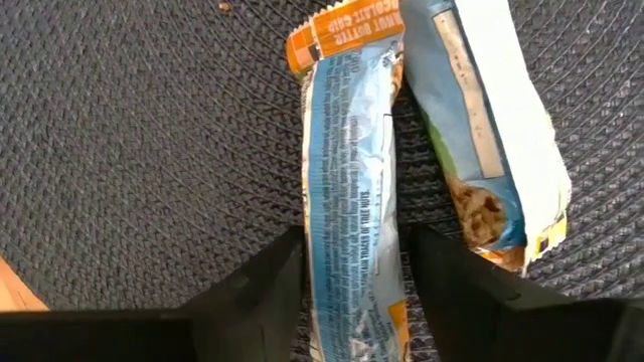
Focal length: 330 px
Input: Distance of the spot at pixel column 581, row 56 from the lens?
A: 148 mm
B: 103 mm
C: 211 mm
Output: B
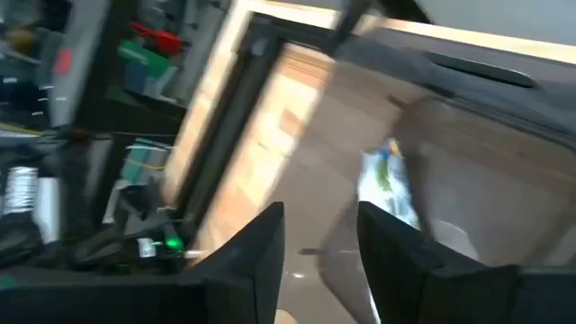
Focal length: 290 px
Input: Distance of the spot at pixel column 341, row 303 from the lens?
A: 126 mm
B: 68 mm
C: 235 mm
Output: C
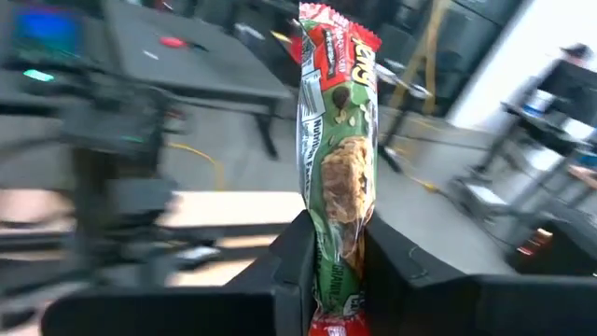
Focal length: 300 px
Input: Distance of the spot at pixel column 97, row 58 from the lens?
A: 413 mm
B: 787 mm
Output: B
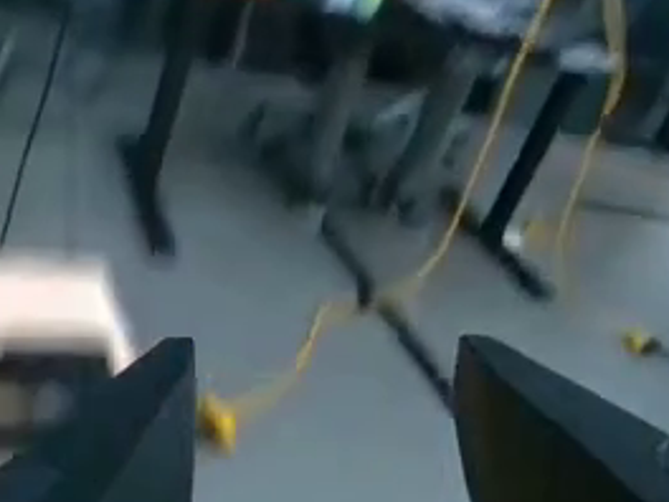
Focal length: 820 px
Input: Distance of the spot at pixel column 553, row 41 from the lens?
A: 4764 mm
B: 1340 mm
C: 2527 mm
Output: C
